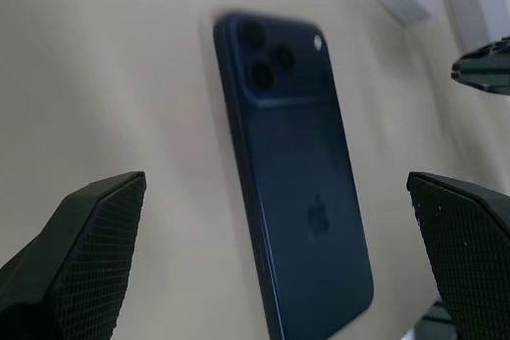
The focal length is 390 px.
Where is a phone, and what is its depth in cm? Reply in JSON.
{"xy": [274, 59], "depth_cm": 19.6}
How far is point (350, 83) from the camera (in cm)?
25.6
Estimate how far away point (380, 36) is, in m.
0.289
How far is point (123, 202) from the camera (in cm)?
8.6
